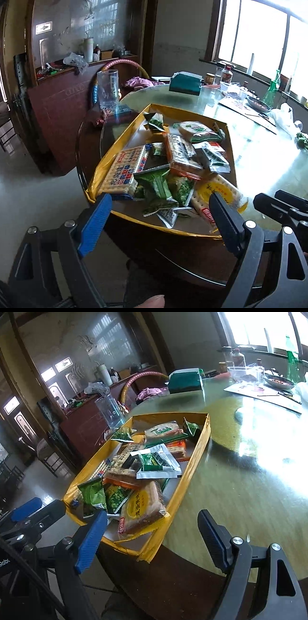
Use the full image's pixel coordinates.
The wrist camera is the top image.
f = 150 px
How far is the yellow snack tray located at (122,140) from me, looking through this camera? 29.3 cm
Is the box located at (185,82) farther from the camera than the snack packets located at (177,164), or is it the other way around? the box
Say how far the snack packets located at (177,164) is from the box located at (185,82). 48.3 cm
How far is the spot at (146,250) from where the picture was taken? 19.2 cm
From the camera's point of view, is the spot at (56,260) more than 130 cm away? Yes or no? no
